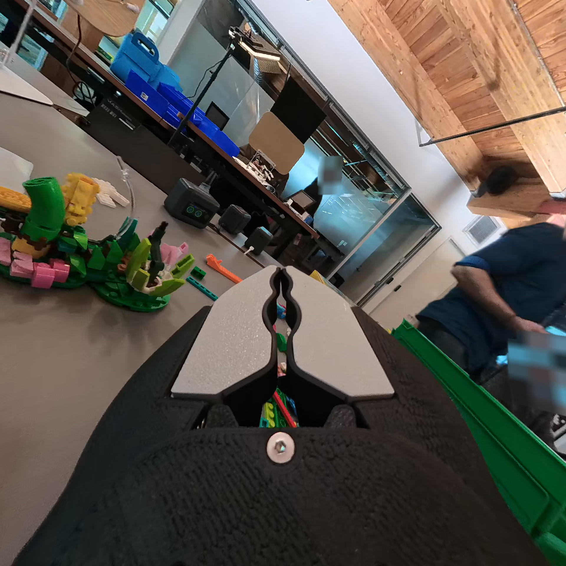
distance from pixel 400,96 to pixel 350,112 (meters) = 0.7
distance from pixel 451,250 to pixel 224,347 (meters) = 5.4
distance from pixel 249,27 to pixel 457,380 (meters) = 4.6
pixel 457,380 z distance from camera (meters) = 0.3
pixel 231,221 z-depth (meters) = 0.6
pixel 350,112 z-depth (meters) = 3.4
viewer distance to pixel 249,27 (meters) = 3.2
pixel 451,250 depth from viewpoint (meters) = 4.4
